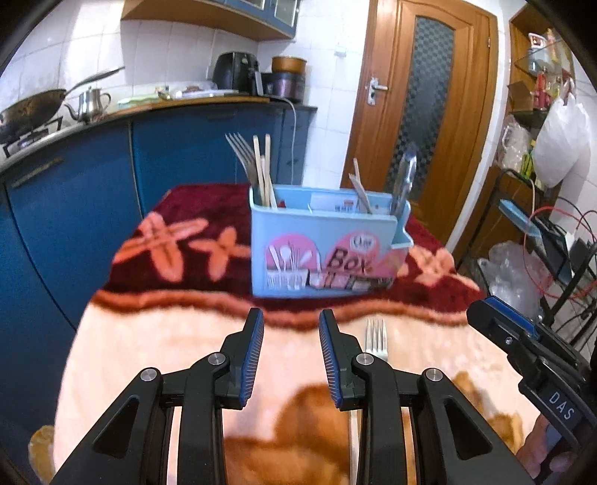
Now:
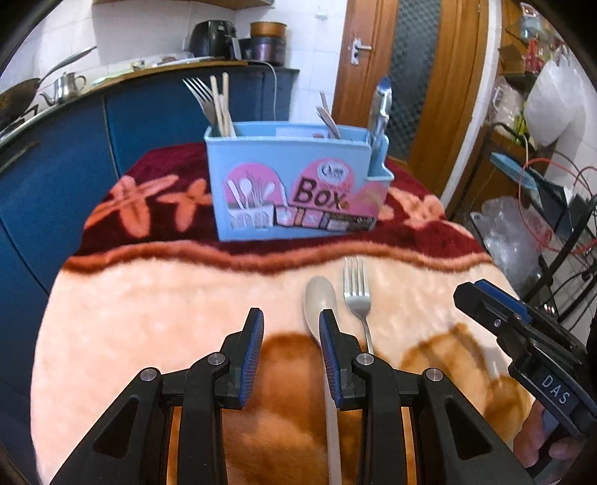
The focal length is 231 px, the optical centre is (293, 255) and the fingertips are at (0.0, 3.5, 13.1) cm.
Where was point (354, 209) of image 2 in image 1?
[376, 272]
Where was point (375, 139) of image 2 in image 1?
[398, 204]
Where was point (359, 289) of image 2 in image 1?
[379, 346]
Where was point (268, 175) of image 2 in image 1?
[307, 244]
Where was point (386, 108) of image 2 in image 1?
[410, 175]
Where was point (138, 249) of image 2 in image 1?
[176, 296]
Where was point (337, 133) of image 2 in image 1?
[367, 204]
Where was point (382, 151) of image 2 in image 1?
[404, 215]
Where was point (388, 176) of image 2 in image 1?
[409, 242]
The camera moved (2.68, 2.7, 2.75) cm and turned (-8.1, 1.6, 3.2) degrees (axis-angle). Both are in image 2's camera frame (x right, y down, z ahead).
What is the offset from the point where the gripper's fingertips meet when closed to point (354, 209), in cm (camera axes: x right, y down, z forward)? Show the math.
Same point in image 1: (376, 272)
Lens distortion: too large to triangulate
Estimated depth ≈ 23.8 cm
Right of the camera ≈ 6.5 cm
Down from the camera ≈ -4.9 cm
Offset = (right, down, depth) − fingertips = (6.5, -4.9, 23.8) − (0.0, 3.5, 13.1) = (6.5, -8.4, 10.7) cm
If I closed now, would that point be between the fingertips? no
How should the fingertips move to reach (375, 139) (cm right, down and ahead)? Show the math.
Same point in image 1: (398, 204)
Lens distortion: too large to triangulate
Estimated depth ≈ 23.5 cm
Right of the camera ≈ 9.6 cm
Down from the camera ≈ -13.7 cm
Offset = (right, down, depth) − fingertips = (9.6, -13.7, 23.5) − (0.0, 3.5, 13.1) = (9.6, -17.2, 10.4) cm
If I closed now, would that point be between the fingertips? no
